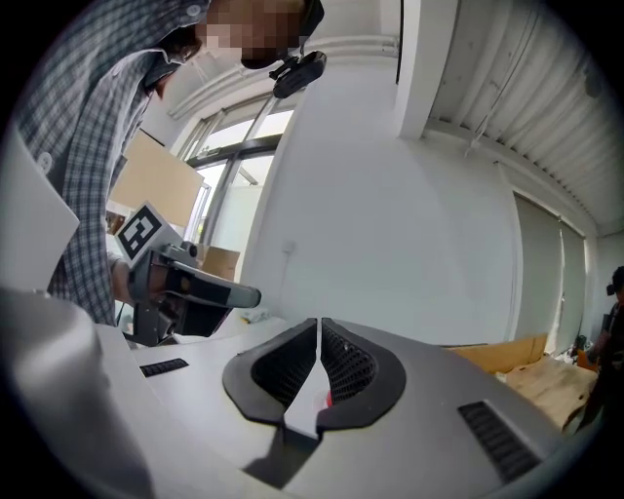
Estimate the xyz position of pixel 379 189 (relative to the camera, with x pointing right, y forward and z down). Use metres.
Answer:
(0.469, 1.016, -0.442)

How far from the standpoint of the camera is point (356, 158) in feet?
3.62

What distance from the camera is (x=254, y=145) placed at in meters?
1.73

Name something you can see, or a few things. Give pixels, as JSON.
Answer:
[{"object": "apple", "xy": [329, 395]}]

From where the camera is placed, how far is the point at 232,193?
176.4cm

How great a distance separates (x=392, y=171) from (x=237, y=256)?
4.861 feet

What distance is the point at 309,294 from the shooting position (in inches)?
39.45

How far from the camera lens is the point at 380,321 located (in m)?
0.86

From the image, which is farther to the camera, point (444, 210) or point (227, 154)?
point (227, 154)

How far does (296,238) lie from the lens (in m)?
1.10

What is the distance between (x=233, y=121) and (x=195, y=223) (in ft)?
7.69

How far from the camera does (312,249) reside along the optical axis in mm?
1053

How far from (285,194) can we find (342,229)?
22.70 inches

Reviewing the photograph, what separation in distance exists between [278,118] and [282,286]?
267.0 cm

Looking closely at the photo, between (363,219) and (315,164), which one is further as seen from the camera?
(315,164)

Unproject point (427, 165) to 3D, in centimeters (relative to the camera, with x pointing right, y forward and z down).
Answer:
(91.2, 95.6, -69.0)

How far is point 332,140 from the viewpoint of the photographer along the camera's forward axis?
1187 mm

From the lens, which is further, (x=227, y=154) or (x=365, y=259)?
(x=227, y=154)
